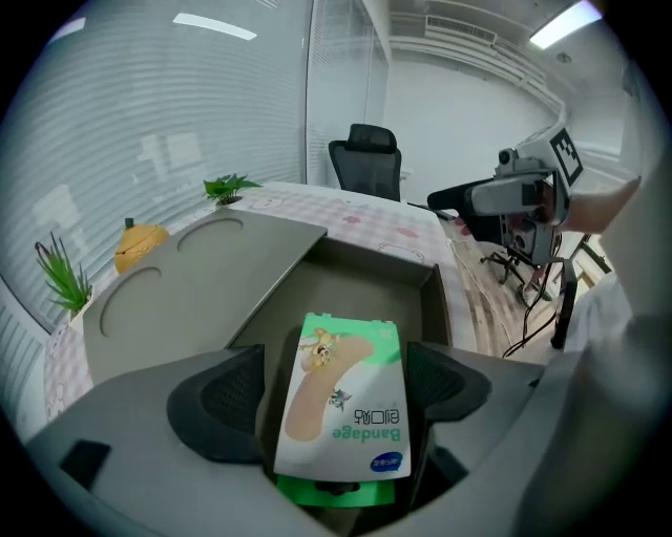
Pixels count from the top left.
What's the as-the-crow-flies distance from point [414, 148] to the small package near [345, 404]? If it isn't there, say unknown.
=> 115.6 inches
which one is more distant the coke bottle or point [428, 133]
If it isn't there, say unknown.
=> unknown
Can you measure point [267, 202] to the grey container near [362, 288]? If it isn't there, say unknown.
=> 13.1 inches
